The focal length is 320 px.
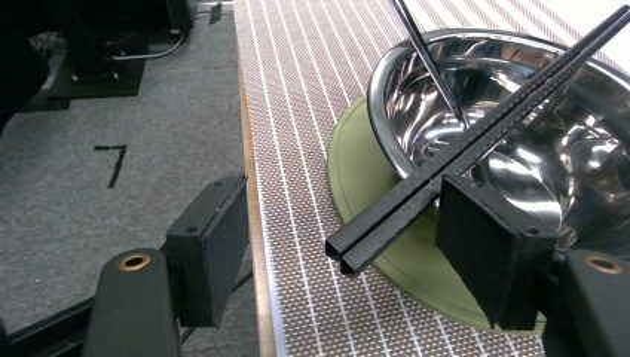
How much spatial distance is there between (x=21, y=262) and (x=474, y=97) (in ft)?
3.517

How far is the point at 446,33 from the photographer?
169 millimetres

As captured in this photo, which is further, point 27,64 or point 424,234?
point 27,64

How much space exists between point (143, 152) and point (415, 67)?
105.0 centimetres

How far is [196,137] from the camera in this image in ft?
3.504

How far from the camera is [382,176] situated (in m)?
0.169

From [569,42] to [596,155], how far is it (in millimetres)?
169

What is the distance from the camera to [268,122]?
0.197 meters

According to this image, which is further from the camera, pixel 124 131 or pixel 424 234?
pixel 124 131

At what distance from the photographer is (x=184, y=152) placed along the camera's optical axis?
1.031m

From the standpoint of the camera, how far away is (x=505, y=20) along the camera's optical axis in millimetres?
285

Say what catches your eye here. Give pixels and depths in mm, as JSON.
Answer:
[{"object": "thin metal utensil", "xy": [427, 51], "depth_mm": 160}, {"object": "steel bowl", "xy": [593, 149], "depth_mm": 160}, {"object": "green plate", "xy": [364, 171], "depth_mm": 171}]

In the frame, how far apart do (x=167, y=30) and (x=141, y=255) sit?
1.563 metres

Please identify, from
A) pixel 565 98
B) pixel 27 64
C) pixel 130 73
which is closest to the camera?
pixel 565 98

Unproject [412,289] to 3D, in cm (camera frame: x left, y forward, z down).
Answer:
(-4.1, 13.7, 4.7)

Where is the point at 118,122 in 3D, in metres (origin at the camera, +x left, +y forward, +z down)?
(0.671, 1.090, -0.190)

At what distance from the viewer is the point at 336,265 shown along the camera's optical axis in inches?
5.78

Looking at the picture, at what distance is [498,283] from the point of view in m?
0.070
